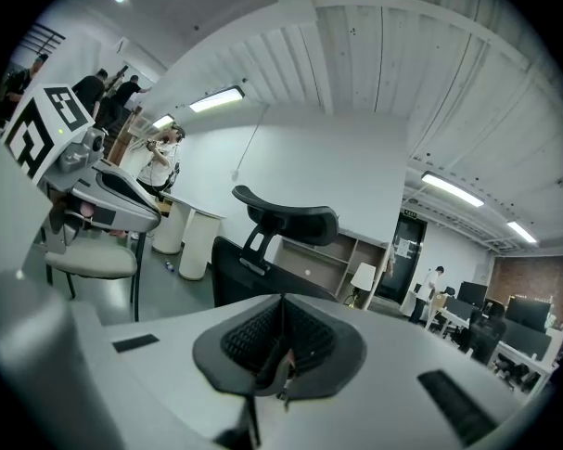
**Question:** Distance of the surface at (373, 208) from camera < 70 cm? Answer yes or no.
**Answer:** No

**Question:** I want to know how far the surface at (335, 276) is from the camera. Report lengths in cm. Number only.
**Answer:** 114.1

**Question:** Which is farther from the spot the photo was taken from, the surface at (313, 178) or the surface at (338, 250)?
**Answer:** surface at (313, 178)

**Question:** Estimate the distance between the camera and the surface at (373, 226). Report lengths in cm. Number only.
**Answer:** 112.7

**Question:** From the camera's point of view, is the surface at (350, 288) more than 50 cm away? Answer yes or no.
**Answer:** Yes

